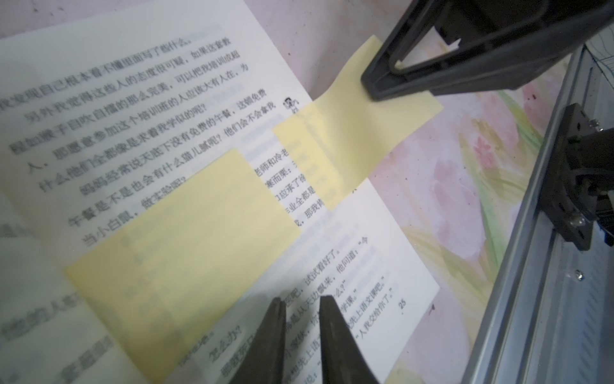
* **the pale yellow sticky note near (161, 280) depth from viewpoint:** 8.8 cm
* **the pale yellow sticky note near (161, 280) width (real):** 5.3 cm
